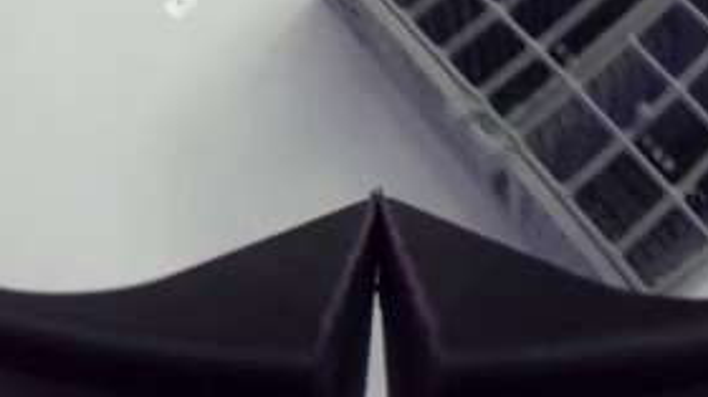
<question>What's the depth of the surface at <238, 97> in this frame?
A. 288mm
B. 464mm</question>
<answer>A</answer>
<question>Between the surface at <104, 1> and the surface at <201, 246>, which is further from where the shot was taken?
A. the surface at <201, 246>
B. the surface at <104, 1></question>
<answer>B</answer>
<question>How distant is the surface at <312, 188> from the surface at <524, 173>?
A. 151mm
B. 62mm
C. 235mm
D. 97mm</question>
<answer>A</answer>
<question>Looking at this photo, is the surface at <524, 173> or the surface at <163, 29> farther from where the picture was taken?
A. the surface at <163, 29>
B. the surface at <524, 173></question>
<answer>A</answer>
